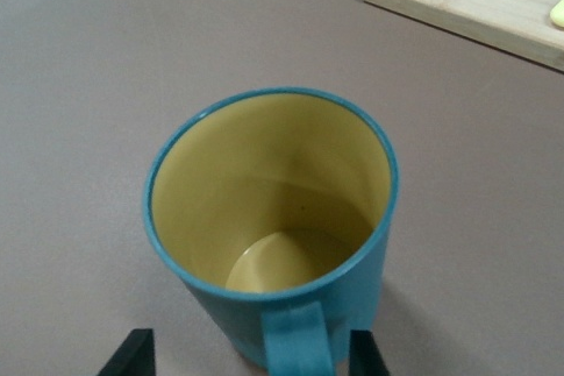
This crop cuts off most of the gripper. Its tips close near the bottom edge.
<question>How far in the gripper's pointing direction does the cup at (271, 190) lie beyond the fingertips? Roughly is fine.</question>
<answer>approx. 0.05m</answer>
